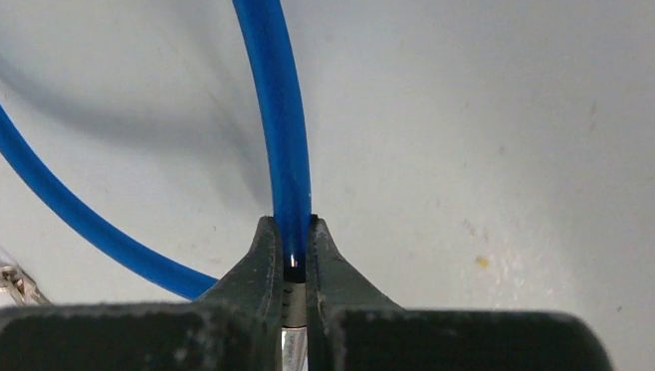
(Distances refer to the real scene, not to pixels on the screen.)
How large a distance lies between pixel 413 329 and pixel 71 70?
0.685 ft

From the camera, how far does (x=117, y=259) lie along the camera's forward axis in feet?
0.72

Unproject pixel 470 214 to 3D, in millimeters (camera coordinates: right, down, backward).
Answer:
(57, 12, -177)

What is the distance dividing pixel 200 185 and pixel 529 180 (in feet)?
0.47

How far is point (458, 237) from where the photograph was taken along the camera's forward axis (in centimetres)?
18.4

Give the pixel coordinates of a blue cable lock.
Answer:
[273, 88]

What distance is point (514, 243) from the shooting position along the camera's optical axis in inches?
7.06

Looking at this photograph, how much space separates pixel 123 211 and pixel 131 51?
0.307ft

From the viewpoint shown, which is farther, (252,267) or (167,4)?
(167,4)

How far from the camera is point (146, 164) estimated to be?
20.7 cm

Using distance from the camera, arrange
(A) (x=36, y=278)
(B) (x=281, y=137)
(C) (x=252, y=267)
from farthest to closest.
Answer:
(A) (x=36, y=278)
(B) (x=281, y=137)
(C) (x=252, y=267)

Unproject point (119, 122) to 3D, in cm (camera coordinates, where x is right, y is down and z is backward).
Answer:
(-9.9, -3.0, -19.7)

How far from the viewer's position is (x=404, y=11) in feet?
0.47

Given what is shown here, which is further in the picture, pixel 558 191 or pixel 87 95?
pixel 87 95

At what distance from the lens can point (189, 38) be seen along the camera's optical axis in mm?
166

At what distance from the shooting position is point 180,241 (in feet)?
0.75

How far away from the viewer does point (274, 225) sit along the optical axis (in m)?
0.13

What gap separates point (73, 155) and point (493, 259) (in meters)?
0.21
